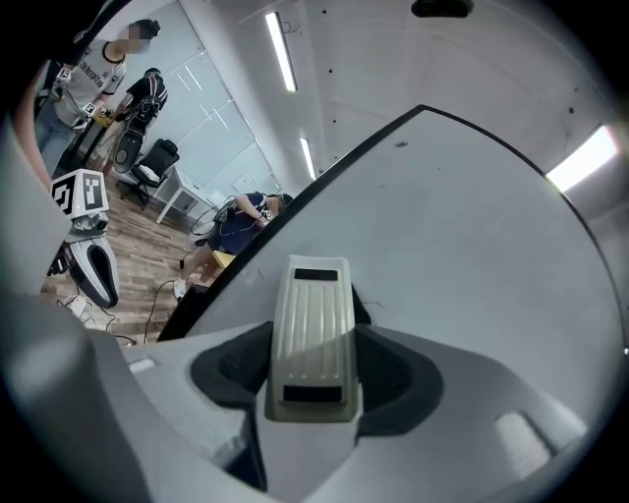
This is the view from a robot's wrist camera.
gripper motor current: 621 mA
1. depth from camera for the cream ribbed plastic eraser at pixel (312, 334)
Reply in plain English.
The depth is 8.4 centimetres.
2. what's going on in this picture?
a fisheye view from a gripper shows a cream ribbed object held between two dark fingers in front of a pale panel, with a few people in the room behind.
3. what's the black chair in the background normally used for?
sitting on
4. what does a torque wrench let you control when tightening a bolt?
how much torque is applied
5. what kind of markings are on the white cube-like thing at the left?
it has black and white square marker patterns on its faces.
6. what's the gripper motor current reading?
621 mA
